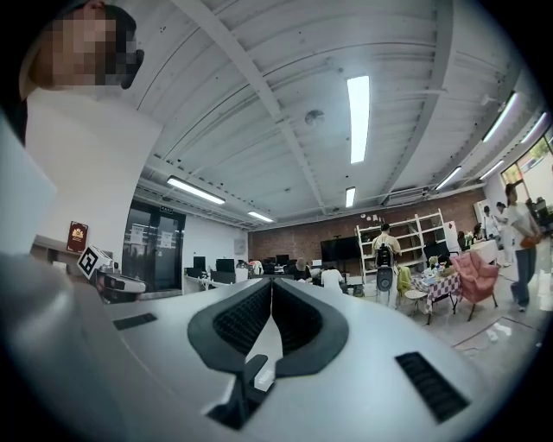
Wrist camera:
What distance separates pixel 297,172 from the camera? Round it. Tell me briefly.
Somewhere near 2.5 m.
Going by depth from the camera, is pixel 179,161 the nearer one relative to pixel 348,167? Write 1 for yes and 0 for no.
1
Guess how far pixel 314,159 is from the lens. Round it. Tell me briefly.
Roughly 2.1 m.
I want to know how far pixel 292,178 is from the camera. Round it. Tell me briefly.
Roughly 2.7 m.
